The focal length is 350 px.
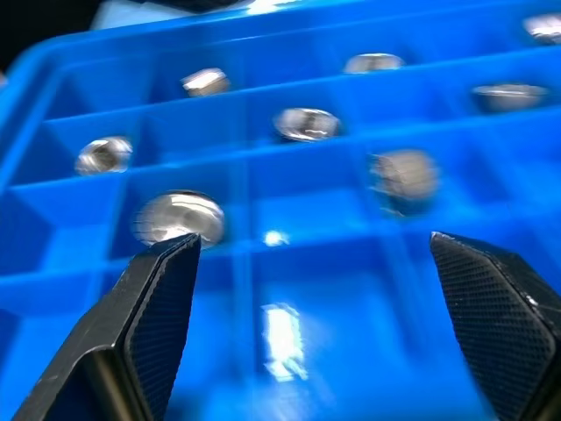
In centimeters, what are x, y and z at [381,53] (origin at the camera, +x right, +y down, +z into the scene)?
(5.6, -8.2, 18.1)

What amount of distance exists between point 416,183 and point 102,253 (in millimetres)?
121

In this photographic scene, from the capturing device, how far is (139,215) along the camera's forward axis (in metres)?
0.15

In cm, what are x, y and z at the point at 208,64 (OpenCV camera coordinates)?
(-3.6, -7.9, 18.7)

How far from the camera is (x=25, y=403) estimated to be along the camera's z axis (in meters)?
0.05

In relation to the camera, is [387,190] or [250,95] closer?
[387,190]

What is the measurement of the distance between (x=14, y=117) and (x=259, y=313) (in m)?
0.14

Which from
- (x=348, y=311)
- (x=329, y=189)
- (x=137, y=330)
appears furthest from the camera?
(x=329, y=189)

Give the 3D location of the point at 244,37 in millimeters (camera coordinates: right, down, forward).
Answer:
(-16, -90, 180)

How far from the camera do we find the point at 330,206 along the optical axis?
0.15m

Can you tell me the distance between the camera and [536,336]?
2.41 inches

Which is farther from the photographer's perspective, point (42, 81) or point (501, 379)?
point (42, 81)

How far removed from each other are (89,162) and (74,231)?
32mm

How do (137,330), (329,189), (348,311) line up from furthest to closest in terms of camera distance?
(329,189)
(348,311)
(137,330)

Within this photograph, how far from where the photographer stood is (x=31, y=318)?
0.13 meters

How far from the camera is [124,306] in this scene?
6.4cm

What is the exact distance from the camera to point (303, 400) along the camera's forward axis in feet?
0.30

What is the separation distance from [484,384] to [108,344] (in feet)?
0.26

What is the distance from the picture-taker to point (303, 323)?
0.12 metres

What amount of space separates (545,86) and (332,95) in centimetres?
10.2

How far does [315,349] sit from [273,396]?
0.082ft

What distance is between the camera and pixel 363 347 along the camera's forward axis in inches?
4.53

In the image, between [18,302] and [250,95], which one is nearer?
[18,302]
